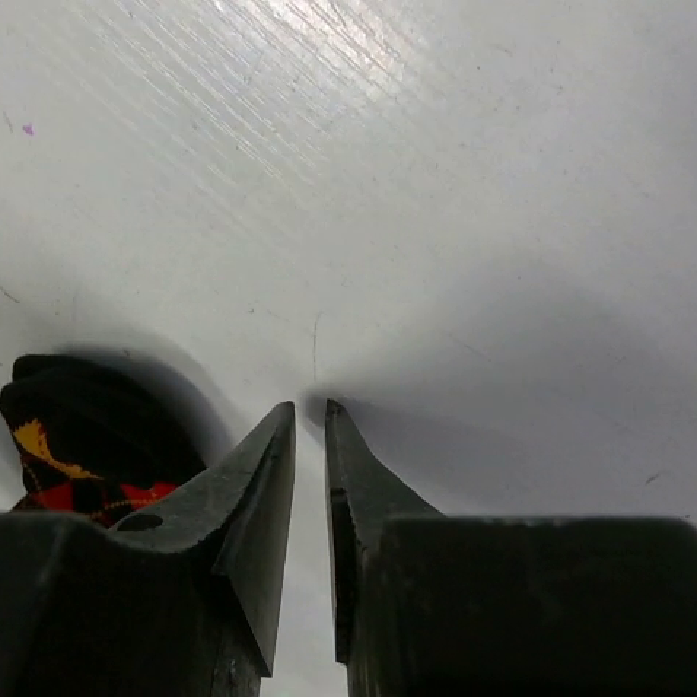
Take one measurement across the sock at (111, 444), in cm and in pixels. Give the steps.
Actual size ≈ 6.7 cm
Opposite edges: (7, 425), (203, 462)
Size in the image = sqrt((203 - 7)^2 + (462 - 425)^2) = 199 px
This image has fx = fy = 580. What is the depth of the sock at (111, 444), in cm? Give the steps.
Depth = focal length * actual size / size in the image = 580 * 6.7 / 199 = 19.5 cm
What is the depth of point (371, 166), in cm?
10.5
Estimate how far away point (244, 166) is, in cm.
11.8
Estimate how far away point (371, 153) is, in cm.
10.4
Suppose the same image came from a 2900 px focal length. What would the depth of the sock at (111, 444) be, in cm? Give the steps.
Depth = focal length * actual size / size in the image = 2900 * 6.7 / 199 = 97.6 cm
